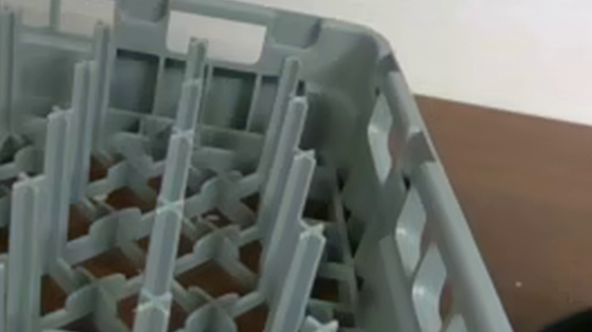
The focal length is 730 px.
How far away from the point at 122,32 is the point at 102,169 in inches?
3.55

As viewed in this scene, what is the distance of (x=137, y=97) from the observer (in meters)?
0.47

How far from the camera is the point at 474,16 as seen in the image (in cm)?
61.8

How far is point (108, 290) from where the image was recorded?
325mm

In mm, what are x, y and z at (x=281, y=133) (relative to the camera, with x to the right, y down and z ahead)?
(-10, -19, 426)

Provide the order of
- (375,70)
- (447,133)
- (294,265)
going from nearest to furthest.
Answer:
(294,265) < (375,70) < (447,133)

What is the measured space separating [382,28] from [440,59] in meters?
0.06

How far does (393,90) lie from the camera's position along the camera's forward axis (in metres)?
0.39

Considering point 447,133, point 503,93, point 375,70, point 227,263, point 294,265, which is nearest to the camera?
point 294,265

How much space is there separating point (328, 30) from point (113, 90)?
0.477ft

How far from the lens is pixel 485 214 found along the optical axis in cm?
50.2

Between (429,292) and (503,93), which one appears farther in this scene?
(503,93)

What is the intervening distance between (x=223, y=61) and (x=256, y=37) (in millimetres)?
47

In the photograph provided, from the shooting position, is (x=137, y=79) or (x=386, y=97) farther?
(x=137, y=79)

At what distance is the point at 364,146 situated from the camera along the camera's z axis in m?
0.41

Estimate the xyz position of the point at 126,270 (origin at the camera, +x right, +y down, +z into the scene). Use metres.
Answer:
(-0.085, 0.052, 0.356)

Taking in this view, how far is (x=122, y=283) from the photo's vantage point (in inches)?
13.14

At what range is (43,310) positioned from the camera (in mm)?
322

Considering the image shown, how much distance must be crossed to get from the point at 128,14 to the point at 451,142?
27.4 centimetres

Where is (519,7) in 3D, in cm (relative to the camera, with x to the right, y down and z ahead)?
(17.8, -12.9, 61.6)

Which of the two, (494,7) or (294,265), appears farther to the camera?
(494,7)

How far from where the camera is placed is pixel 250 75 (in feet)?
1.52
